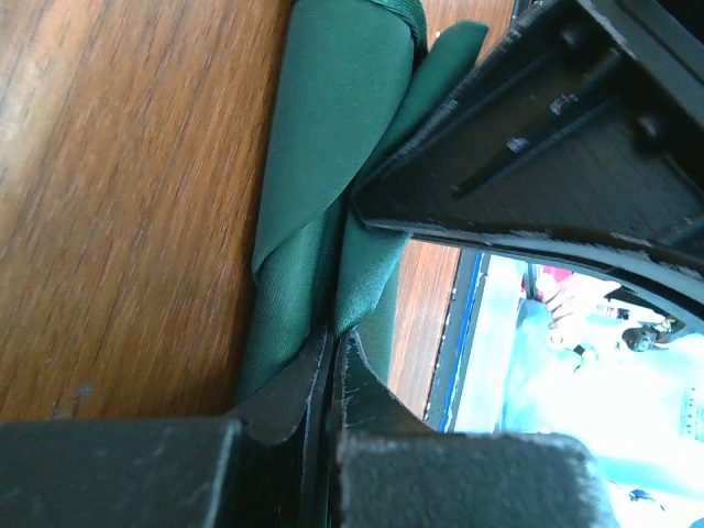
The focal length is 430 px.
Straight-line distance, the spot at pixel <580, 140> to the cloth at <330, 121>: 6.3 cm.
The depth of the cloth at <330, 121> exceeds that of the spot at pixel <42, 332> by 4.3 cm.
In the real scene, the spot at pixel <42, 332> and the spot at pixel <42, 121> are separated by 3.4 cm, point to point.
The distance between the lens and the spot at pixel <580, 140> is 10.5 cm.
